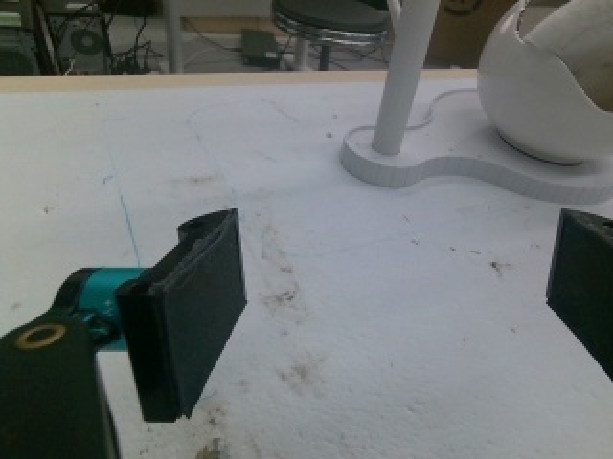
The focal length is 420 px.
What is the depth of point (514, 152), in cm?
32.1
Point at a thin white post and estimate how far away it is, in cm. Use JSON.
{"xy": [408, 33], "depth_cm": 23.6}
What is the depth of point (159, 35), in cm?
206.4
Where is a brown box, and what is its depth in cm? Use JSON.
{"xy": [466, 21], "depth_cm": 232.2}
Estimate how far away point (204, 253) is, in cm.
7.9
